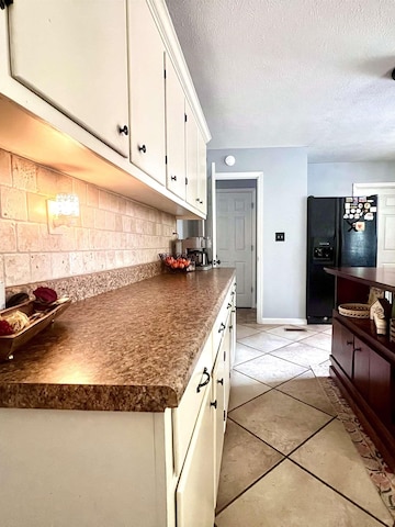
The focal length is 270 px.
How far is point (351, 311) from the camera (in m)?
1.932
